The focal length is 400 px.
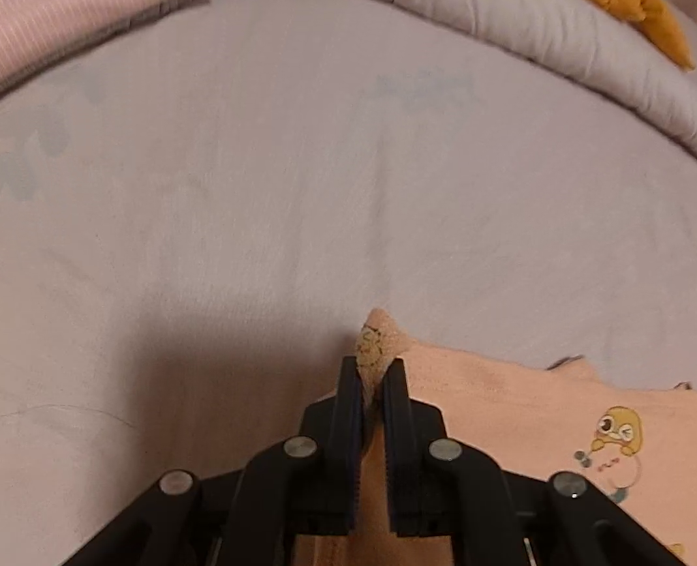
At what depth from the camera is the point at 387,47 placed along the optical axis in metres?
0.284

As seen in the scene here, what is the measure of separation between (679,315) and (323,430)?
0.876 feet

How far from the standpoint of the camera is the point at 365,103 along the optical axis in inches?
9.39

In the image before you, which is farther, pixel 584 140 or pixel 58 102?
pixel 584 140

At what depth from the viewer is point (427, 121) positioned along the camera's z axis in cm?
24.2

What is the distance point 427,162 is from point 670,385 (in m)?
0.205

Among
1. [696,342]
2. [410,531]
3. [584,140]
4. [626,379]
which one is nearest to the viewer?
[410,531]

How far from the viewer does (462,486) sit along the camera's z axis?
0.065m

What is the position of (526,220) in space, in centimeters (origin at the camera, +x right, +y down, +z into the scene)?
(10.3, -3.6, 21.6)

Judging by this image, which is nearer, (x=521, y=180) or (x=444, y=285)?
(x=444, y=285)

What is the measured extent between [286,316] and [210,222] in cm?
5.7

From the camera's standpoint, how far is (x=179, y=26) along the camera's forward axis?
0.252m

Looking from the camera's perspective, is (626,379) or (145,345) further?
(626,379)

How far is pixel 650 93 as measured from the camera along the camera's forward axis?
310 mm

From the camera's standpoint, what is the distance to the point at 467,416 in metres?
0.144

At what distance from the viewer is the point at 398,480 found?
0.071 meters

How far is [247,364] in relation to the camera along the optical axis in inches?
5.75

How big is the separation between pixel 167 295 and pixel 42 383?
67 millimetres

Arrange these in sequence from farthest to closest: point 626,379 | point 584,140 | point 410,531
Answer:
point 584,140
point 626,379
point 410,531

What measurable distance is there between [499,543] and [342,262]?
0.455 ft

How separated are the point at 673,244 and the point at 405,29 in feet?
0.987

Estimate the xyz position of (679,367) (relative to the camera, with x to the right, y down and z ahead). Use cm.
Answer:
(20.9, 5.7, 18.7)

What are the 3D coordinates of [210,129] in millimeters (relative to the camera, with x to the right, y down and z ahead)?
(-78, -84, 201)
